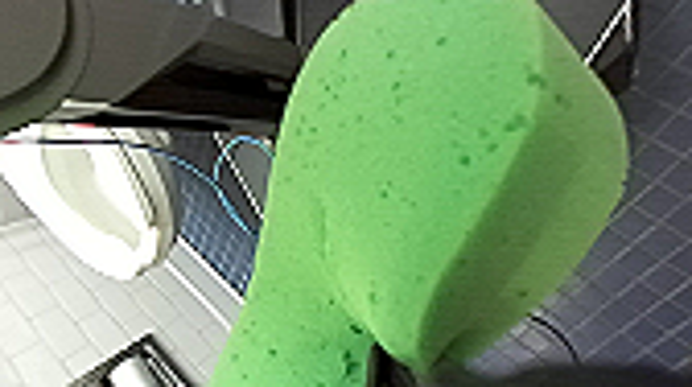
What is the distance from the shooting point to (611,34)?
35.4cm

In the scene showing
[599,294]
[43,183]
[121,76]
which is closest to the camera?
[121,76]

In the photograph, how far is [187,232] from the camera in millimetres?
1300

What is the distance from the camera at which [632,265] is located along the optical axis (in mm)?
605

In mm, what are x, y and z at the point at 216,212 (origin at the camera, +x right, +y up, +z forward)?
(-392, -50, 1176)

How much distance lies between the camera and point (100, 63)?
209 millimetres

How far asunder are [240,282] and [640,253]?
3.500 feet

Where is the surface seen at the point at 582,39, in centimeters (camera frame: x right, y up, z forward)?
(25.5, 16.3, 37.0)

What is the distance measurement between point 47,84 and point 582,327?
33.28 inches

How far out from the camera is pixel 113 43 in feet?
0.694

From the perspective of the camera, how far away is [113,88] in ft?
0.719

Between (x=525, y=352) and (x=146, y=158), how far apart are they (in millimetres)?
847

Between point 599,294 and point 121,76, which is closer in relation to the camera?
point 121,76

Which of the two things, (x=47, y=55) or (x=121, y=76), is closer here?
(x=47, y=55)

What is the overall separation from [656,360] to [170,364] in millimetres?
1172

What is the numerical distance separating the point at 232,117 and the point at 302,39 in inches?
12.60

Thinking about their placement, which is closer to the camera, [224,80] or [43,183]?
[224,80]

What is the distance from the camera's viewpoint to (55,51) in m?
0.166

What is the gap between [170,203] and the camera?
713 mm

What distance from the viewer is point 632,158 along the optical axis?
22.21 inches

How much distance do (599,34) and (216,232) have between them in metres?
1.121

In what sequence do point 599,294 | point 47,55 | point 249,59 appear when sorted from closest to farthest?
1. point 47,55
2. point 249,59
3. point 599,294

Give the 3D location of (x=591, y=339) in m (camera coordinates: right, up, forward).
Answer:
(0.484, -0.272, 0.678)
